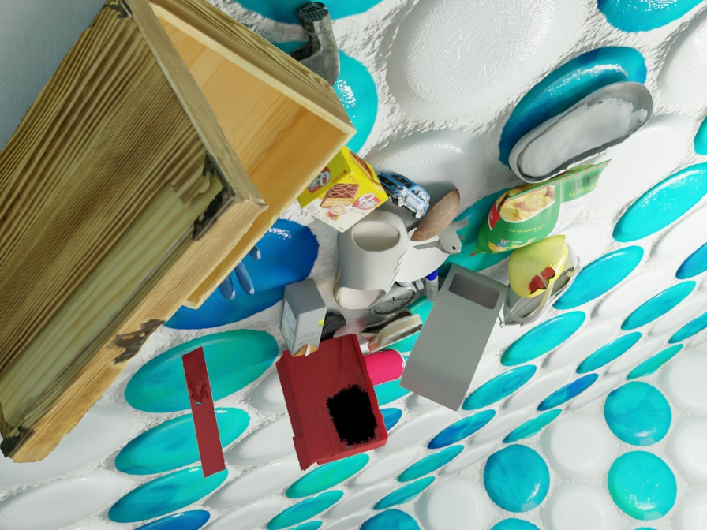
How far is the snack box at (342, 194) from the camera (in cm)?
95.0
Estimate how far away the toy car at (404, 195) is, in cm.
104.2
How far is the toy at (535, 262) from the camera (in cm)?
135.2
